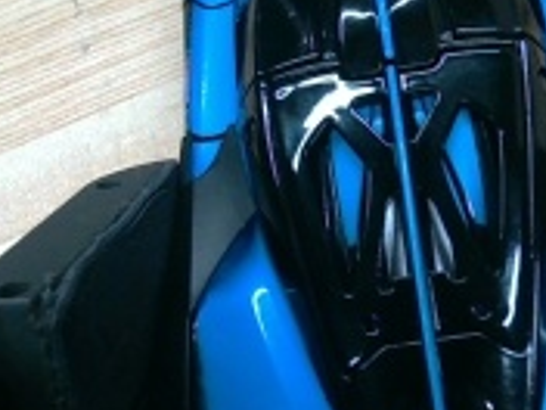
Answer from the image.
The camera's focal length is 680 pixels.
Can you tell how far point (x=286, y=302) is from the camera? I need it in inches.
Somewhere near 3.0 inches.

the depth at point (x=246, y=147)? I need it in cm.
It's roughly 8.5 centimeters from the lens.

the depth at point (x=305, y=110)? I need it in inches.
Roughly 3.2 inches.

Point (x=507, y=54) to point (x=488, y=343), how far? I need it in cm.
Straight line: 3.4 centimeters.

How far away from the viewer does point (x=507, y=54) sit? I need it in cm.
Somewhere near 7.6 centimeters.

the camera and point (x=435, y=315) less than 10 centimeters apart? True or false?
true

